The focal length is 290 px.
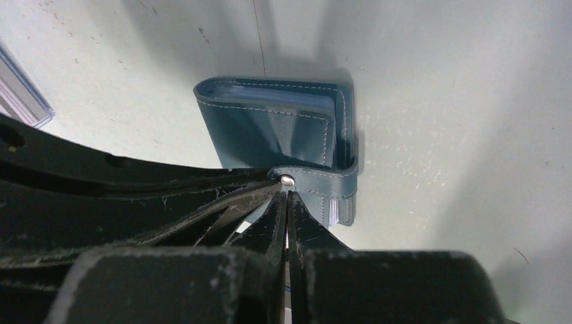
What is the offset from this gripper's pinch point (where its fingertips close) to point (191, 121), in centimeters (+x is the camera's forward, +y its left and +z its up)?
(3.5, 6.1, 4.4)

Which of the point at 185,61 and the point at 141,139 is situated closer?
the point at 185,61

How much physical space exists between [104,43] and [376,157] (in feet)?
0.542

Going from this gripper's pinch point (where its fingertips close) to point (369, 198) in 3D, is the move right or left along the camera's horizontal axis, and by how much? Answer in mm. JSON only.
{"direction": "right", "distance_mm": 49}

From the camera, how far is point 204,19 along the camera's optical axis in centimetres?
13.1

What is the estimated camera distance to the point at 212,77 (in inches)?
5.99

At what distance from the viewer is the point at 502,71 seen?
0.332 feet

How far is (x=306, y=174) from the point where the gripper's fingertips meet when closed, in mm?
15

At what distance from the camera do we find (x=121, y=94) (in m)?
0.192

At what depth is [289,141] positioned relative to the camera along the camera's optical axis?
0.146 meters

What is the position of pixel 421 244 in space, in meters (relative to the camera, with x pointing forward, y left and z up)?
(0.184, -0.085, -0.051)

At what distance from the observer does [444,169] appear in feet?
0.455

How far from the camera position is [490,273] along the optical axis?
178 millimetres

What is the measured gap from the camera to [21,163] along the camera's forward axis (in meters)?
0.078

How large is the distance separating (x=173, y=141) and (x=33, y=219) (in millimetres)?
141

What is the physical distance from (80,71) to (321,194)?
17.7cm

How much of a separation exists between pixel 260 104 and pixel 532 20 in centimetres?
10.3

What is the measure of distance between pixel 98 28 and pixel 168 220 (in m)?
0.125

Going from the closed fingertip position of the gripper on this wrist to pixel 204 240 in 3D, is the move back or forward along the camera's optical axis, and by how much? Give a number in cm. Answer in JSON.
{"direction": "back", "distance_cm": 1.8}

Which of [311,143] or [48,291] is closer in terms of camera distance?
[48,291]

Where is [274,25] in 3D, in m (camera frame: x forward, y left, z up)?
(0.120, 0.006, 0.058)

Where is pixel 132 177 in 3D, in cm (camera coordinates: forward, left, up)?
(10.8, 5.9, -0.5)

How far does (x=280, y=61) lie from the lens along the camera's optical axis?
0.430 ft

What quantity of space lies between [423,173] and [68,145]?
15.0 cm

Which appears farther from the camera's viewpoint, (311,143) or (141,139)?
(141,139)

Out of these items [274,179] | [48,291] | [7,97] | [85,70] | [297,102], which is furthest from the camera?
[7,97]

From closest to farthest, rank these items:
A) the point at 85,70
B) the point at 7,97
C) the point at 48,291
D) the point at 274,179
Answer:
the point at 48,291
the point at 274,179
the point at 85,70
the point at 7,97
